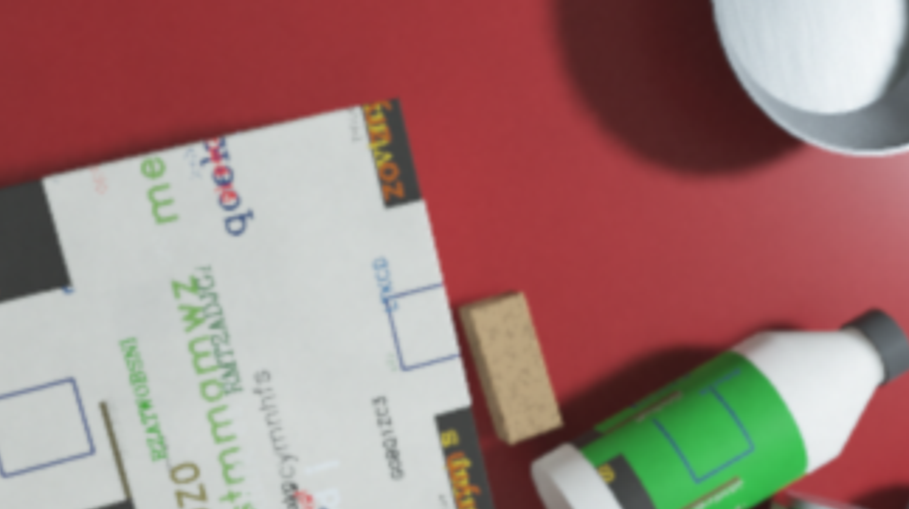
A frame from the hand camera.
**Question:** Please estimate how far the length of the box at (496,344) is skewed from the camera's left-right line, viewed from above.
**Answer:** Approximately 73°.

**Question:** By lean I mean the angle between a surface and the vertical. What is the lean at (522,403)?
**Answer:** Approximately 90°.

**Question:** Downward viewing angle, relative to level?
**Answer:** Approximately 76°.

